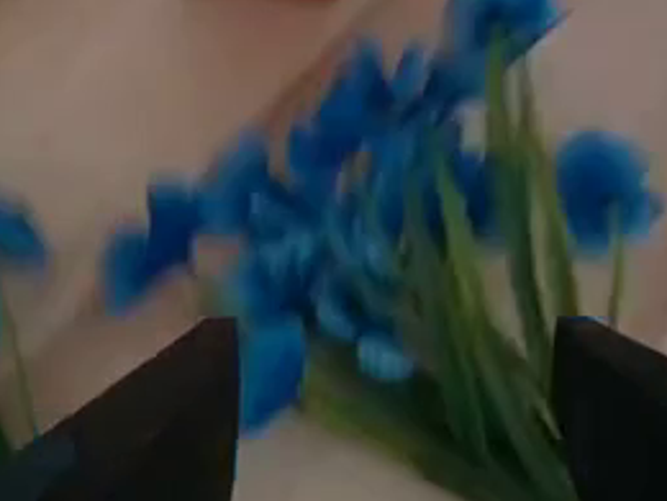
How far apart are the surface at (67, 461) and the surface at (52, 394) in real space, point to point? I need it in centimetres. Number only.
14.8
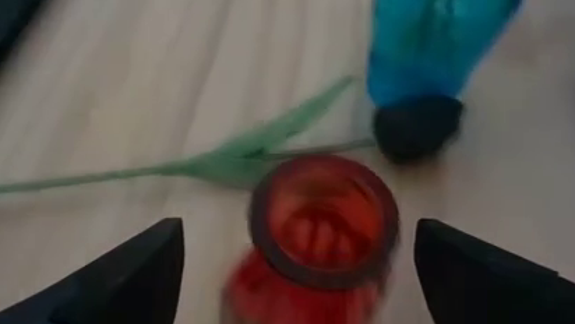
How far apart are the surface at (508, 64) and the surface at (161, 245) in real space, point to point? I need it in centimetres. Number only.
27.4
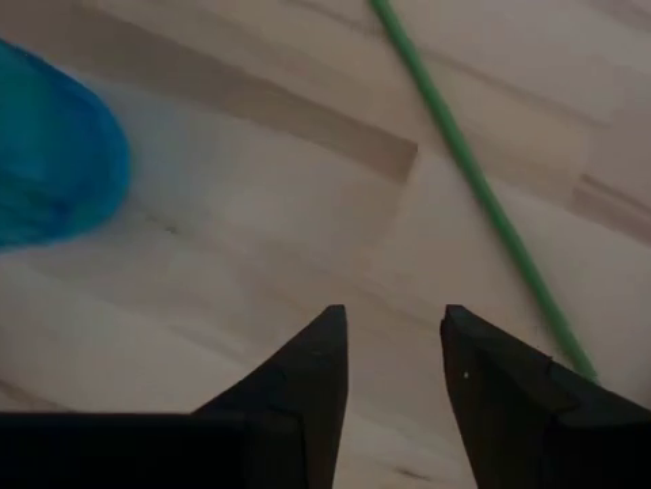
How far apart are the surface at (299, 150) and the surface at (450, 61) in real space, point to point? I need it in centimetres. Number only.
5.4
